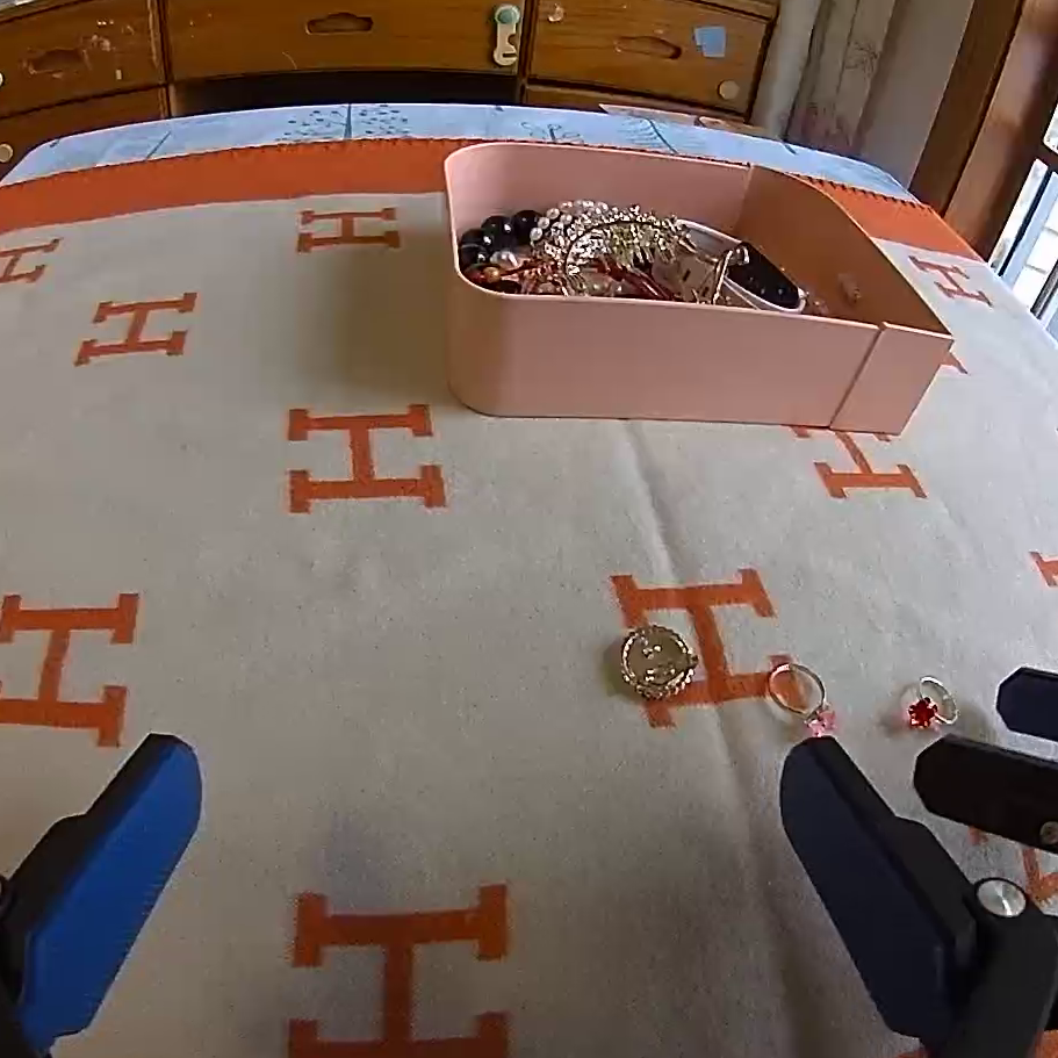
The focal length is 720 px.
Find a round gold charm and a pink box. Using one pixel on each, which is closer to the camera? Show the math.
Round gold charm: at (657, 661), depth: about 17.5 cm
Pink box: at (857, 367), depth: about 21.7 cm
Depths: 17.5 < 21.7
Closer to the camera: round gold charm
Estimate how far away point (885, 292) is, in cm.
23.9
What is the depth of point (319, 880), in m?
0.138
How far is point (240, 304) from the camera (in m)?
0.259
